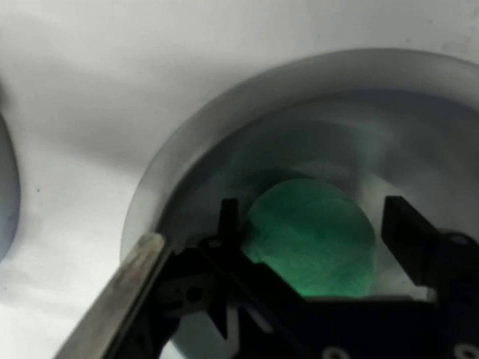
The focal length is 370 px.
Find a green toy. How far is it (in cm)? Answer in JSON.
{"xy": [312, 236], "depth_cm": 13.1}
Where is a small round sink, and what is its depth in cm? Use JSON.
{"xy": [379, 70], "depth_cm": 12.2}
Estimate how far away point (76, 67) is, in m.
0.121
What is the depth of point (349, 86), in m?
0.125
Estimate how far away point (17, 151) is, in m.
0.132
